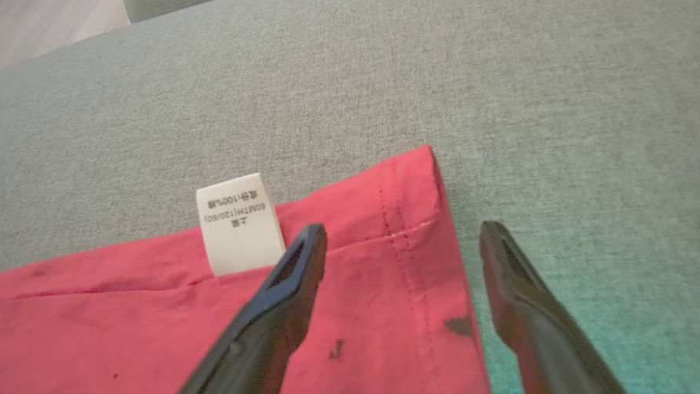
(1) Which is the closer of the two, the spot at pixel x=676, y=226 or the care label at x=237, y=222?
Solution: spot at pixel x=676, y=226
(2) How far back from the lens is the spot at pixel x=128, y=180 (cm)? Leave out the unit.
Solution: 21.7
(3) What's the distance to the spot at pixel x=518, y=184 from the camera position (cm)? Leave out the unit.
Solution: 13.5
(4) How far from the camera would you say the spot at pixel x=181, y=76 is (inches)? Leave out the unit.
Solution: 10.0
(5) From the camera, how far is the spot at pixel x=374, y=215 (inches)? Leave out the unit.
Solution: 5.4
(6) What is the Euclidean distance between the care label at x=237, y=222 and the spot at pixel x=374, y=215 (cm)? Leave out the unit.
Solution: 5.3
